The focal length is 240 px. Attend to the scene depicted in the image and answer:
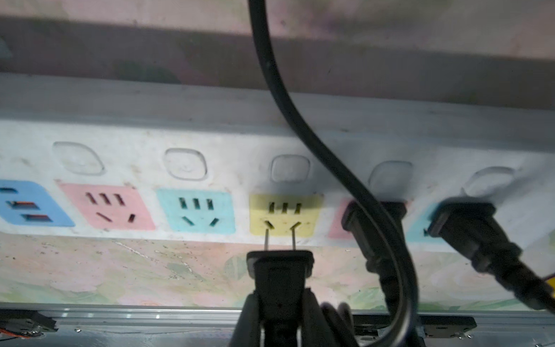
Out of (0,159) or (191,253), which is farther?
(191,253)

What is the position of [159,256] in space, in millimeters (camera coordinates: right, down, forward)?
(-108, 71, 219)

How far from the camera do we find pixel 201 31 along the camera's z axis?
9.0 centimetres

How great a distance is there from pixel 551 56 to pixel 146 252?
27.9 centimetres

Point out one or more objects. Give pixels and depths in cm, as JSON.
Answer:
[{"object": "black plug", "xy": [280, 273], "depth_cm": 8.8}, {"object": "yellow socket", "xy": [284, 213], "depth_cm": 11.2}]

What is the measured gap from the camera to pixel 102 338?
428 millimetres

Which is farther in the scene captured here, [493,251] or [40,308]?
[40,308]

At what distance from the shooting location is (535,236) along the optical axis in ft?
0.444

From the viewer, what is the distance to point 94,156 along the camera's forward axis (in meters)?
0.091

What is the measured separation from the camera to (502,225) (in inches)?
5.02

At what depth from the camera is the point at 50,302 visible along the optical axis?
30.8 cm

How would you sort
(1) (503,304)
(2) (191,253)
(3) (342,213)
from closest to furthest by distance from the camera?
(3) (342,213), (2) (191,253), (1) (503,304)

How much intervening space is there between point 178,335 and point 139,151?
1.448 ft

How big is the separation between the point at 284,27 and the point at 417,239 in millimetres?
121

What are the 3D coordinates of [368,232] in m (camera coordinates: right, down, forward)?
(0.037, 0.023, 0.101)

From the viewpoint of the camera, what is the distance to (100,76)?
0.102 metres

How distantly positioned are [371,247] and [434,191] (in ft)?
0.134

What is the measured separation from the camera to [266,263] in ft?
0.290
